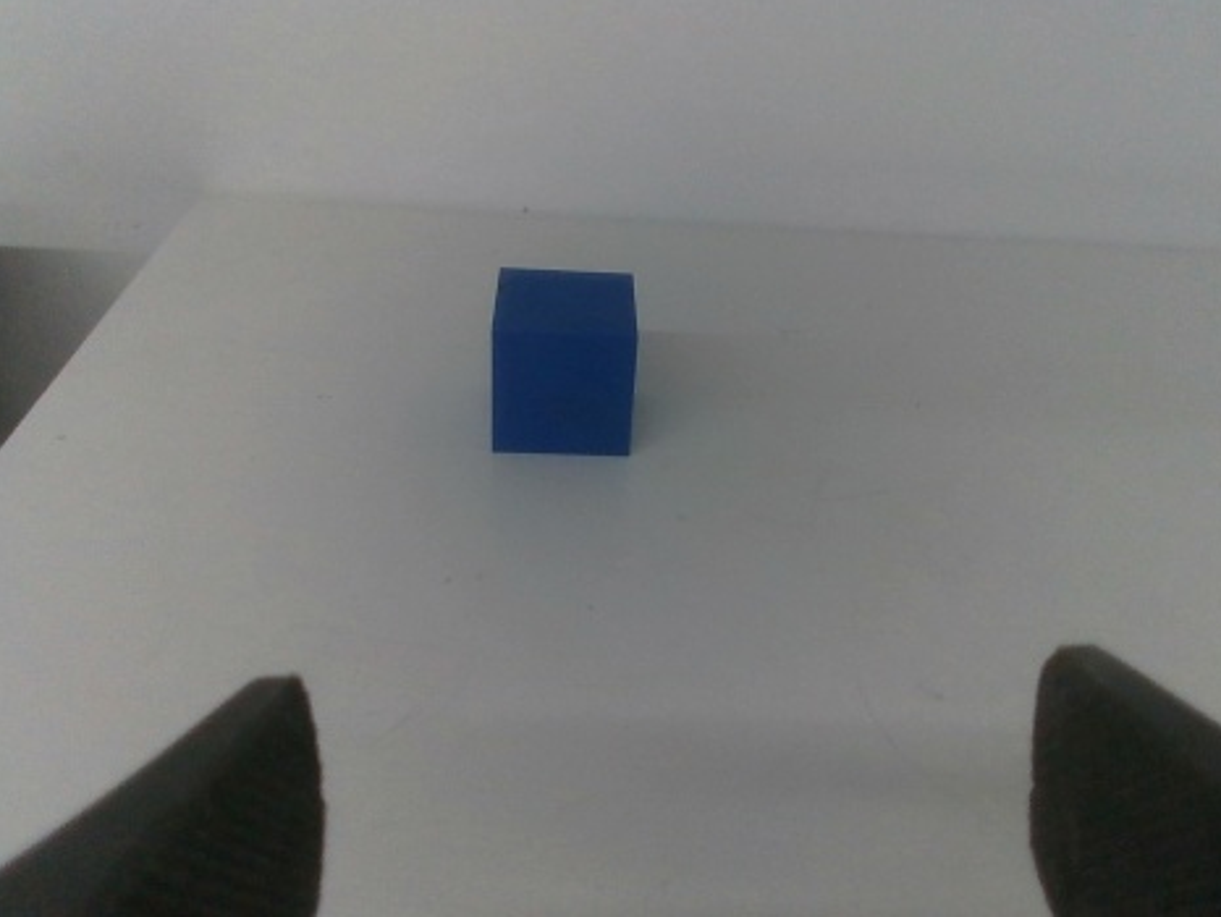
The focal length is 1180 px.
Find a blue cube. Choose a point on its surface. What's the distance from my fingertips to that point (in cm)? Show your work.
Where the fingertips would meet: pixel (688, 755), depth ≈ 11.9 cm
Blue cube: pixel (567, 362), depth ≈ 41.4 cm
Ahead = object depth − fingertip depth = 41.4 − 11.9 = 29.5 cm
Right of the fingertips ≈ -3.2 cm
Down from the fingertips ≈ -6.0 cm
Total distance = √(ahead² + right² + down²) = √(29.5² + (-3.2)² + (-6.0)²) = 30.3 cm
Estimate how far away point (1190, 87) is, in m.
0.598
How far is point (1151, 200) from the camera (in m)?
0.630
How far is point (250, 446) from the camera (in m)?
0.430
